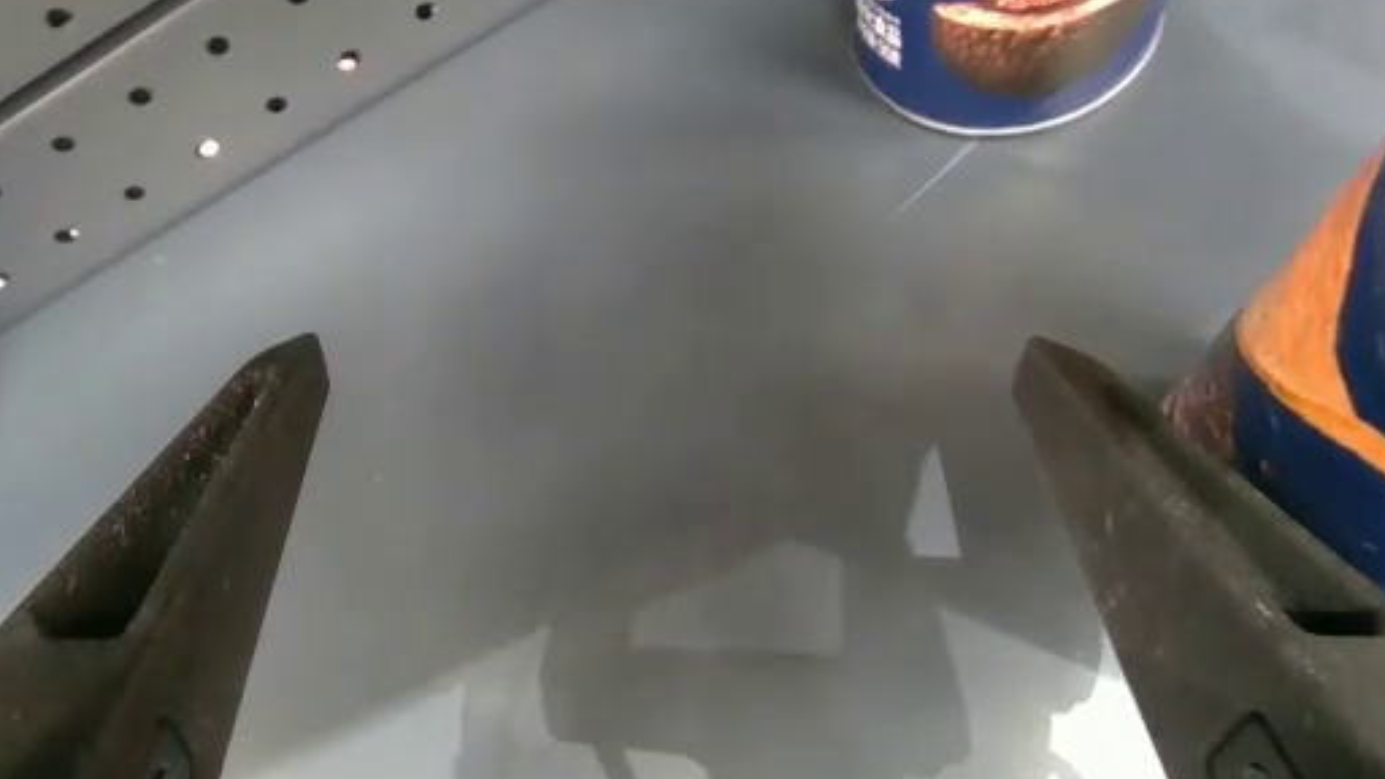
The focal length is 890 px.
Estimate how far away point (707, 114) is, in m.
0.227
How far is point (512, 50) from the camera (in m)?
0.253
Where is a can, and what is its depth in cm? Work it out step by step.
Location: (1007, 4)
Opposite edges: (856, 27), (1159, 27)
Span in pixels = 1159 - 856 = 303 px
Physical span ≈ 6.0 cm
Depth = focal length · physical span / span in pixels = 890 · 6.0 / 303 = 17.6 cm
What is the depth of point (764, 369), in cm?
20.1
